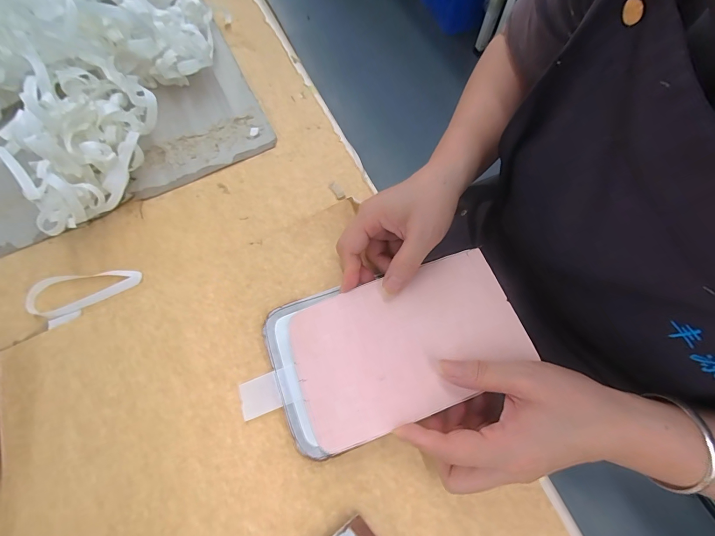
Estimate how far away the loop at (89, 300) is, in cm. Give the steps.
Edges: (40, 317), (135, 270)
Physical span ~ 10.4 cm
Span in the image = sqrt((135 - 40)**2 + (317 - 270)**2) = 106 px
Focal length ~ 340 px
Depth = focal length * physical span / span in the image = 340 * 10.4 / 106 = 33.4 cm
